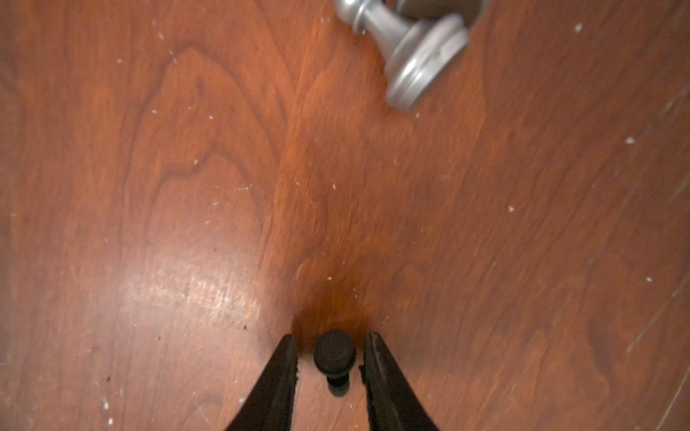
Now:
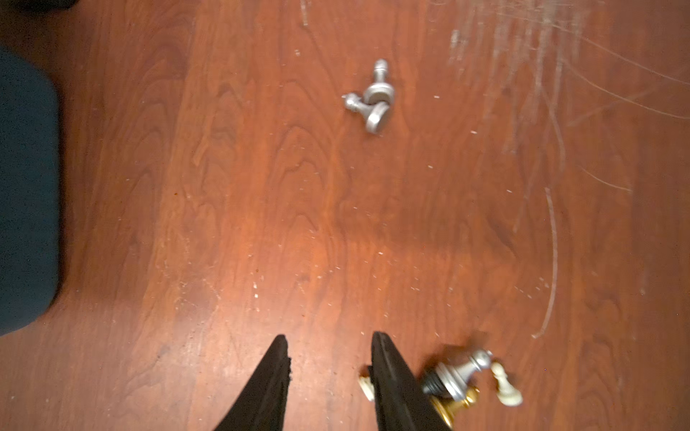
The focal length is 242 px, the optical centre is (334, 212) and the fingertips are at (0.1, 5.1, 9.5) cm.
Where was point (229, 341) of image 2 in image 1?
out of view
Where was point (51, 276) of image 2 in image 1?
out of view
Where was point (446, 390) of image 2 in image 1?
out of view
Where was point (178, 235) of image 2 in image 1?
out of view
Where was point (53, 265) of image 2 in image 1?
out of view
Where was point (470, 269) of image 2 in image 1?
[530, 405]
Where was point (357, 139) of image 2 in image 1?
[355, 115]
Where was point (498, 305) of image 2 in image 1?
out of view
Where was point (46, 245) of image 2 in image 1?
out of view
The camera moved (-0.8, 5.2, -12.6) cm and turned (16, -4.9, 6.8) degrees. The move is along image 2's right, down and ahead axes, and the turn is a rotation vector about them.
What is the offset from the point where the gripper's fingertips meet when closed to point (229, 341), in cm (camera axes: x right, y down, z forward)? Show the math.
Match in image 1: out of view, so can't triangulate
Depth ≈ 20.4 cm
Right of the camera ≈ -8.8 cm
Down from the camera ≈ 10.2 cm
From the fingertips = (right, down, depth) - fingertips = (-8.8, 10.2, 20.4) - (0.1, 5.1, 9.5) = (-8.9, 5.1, 10.9) cm
Between the fingers? no
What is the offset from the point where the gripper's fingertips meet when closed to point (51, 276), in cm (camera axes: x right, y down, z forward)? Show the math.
Match in image 1: out of view, so can't triangulate
Depth ≈ 20.0 cm
Right of the camera ≈ -23.4 cm
Down from the camera ≈ 5.0 cm
From the fingertips = (right, down, depth) - fingertips = (-23.4, 5.0, 20.0) - (0.1, 5.1, 9.5) = (-23.5, -0.1, 10.5) cm
Between the fingers? no
